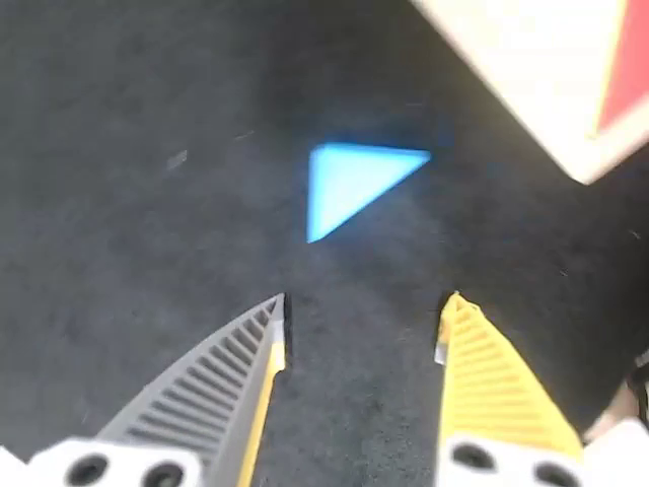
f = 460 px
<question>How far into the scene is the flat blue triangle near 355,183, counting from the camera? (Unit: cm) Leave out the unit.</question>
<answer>16.3</answer>
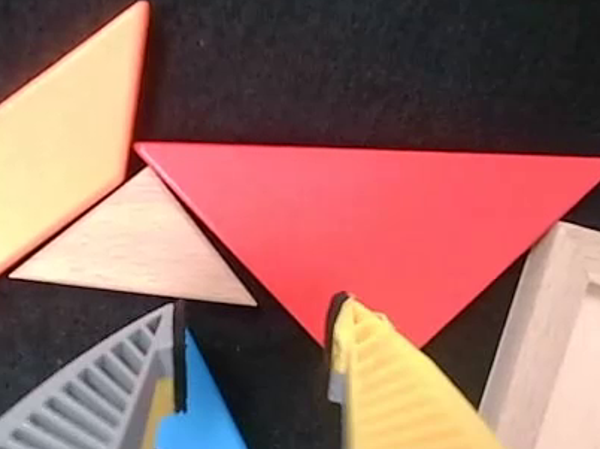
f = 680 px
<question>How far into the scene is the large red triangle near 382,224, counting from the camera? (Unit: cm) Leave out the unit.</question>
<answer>13.6</answer>
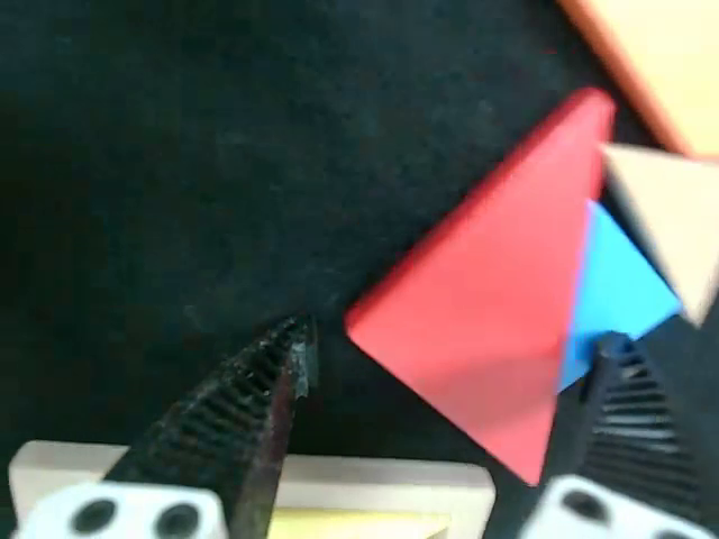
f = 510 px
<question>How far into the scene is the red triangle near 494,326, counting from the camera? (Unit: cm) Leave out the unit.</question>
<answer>12.5</answer>
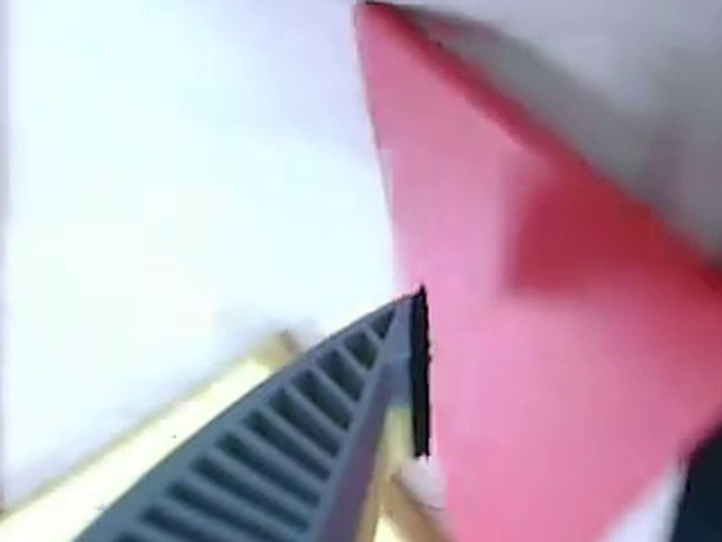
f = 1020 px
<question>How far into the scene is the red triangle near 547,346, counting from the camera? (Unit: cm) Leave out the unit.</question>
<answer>13.7</answer>
